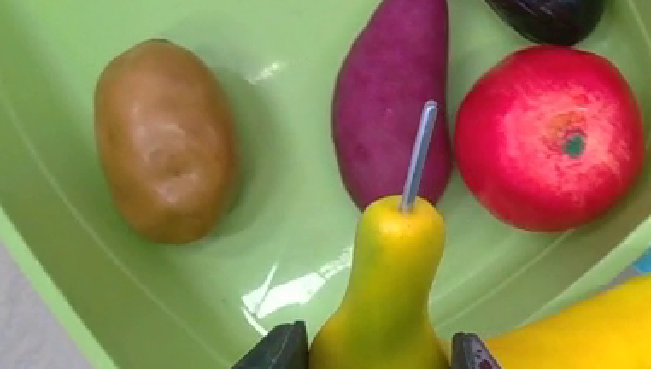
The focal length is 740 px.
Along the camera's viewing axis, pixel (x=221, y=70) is 0.38 m out.
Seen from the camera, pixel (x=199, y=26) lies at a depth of 0.38 m.
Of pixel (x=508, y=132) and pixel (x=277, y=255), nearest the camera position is pixel (x=508, y=132).
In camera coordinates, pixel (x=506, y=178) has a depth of 0.27 m.
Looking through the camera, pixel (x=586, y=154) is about 0.26 m away.
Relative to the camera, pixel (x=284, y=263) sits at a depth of 0.36 m.
